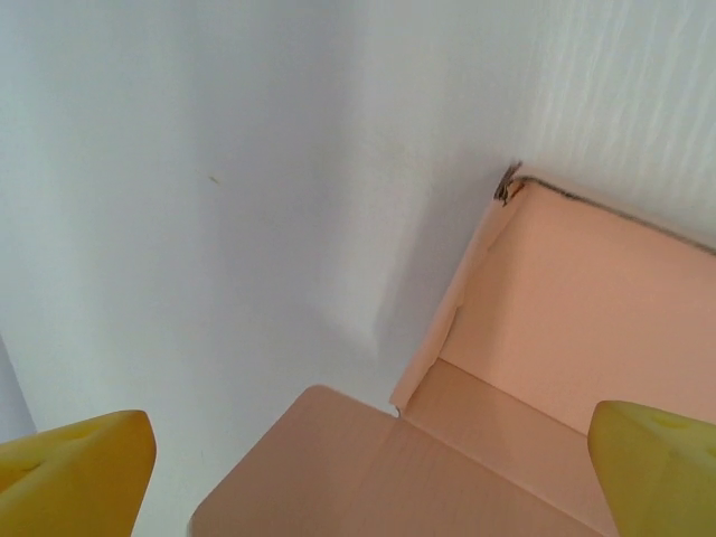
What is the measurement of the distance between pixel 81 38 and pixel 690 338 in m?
0.326

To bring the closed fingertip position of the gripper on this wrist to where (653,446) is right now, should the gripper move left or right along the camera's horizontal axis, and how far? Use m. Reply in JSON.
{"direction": "right", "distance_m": 0.048}

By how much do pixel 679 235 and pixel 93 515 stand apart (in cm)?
18.4

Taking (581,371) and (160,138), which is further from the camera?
(160,138)

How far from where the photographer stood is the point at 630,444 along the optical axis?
0.079m

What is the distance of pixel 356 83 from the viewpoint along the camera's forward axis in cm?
18.3

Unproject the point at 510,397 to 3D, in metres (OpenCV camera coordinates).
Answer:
(0.072, 0.059, 0.200)

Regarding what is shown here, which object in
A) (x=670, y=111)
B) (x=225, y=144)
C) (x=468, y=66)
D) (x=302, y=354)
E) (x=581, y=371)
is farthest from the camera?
(x=302, y=354)

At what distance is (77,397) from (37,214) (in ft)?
0.577

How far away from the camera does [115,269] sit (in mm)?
302

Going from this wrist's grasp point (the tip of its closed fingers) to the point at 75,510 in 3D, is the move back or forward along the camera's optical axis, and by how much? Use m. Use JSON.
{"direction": "back", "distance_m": 0.021}

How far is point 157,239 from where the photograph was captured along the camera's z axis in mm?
273

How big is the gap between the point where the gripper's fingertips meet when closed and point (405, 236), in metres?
0.118

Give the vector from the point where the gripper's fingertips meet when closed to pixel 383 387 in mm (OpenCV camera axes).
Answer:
(13, 29, 143)

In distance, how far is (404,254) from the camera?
0.663 ft

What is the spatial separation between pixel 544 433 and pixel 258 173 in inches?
7.03

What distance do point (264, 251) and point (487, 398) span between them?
0.134 metres

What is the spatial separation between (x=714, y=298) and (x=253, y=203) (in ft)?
0.657

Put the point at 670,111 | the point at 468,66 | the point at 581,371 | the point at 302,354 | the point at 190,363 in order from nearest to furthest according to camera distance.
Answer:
the point at 670,111
the point at 468,66
the point at 581,371
the point at 302,354
the point at 190,363

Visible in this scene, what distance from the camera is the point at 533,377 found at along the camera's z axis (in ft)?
0.637

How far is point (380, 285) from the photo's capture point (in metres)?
0.214

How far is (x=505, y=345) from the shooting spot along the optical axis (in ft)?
0.640

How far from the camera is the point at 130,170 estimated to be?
26.1 cm

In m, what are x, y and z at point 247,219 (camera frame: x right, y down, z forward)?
(-0.057, -0.026, 0.235)

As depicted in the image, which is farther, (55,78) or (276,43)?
(55,78)

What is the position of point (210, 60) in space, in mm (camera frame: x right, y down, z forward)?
(-69, -100, 210)

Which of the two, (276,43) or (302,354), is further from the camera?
(302,354)
